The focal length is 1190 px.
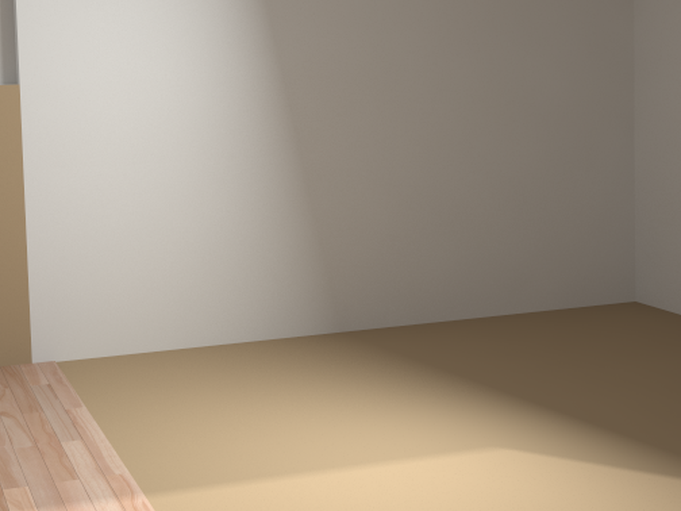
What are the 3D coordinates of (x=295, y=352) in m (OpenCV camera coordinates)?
(-0.22, 0.45, 5.71)

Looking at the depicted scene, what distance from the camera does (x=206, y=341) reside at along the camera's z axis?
5.84 meters

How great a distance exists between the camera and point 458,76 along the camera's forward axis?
242 inches

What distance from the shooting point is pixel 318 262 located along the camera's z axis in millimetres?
6003

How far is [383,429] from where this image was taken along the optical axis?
4535mm

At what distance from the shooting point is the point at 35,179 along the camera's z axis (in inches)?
213

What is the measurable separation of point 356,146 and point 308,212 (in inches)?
16.2

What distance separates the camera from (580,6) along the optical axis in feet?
20.9

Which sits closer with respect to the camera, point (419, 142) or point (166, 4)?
point (166, 4)

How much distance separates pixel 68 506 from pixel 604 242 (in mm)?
3760

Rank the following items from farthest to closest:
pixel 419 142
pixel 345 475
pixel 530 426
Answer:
pixel 419 142, pixel 530 426, pixel 345 475

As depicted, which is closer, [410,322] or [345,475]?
[345,475]

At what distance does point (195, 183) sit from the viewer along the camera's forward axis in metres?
5.70

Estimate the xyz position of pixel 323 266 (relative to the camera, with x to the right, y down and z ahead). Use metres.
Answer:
(-0.09, 0.05, 6.02)

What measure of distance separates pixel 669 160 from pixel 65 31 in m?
3.18

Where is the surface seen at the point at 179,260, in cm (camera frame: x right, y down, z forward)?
(-78, 2, 572)

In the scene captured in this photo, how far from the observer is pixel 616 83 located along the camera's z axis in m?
6.51

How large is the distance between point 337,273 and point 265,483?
2.19m

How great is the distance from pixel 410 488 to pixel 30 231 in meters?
2.39

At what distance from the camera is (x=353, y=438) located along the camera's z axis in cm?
443

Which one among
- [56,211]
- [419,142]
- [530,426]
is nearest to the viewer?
[530,426]

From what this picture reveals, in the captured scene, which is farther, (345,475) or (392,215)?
(392,215)

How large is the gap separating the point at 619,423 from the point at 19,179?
2.79m
